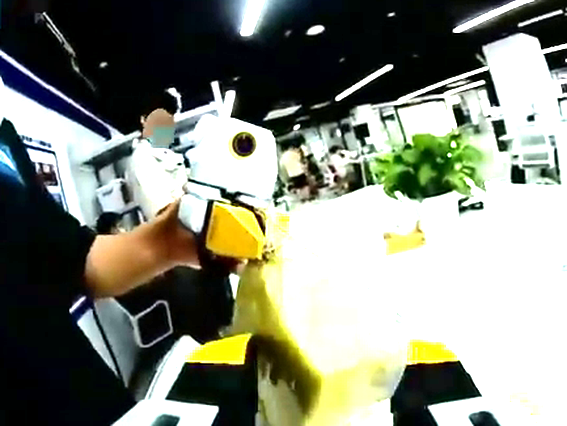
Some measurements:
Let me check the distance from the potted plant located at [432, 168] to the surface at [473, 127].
approx 494.5 cm
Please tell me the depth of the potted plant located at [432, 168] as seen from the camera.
Estimated at 67.4 cm.
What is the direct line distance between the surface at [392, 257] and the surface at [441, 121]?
~496.0 cm
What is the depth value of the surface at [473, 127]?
Estimated at 417.6 cm.
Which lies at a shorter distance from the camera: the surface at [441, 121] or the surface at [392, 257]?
The surface at [392, 257] is the nearer one.
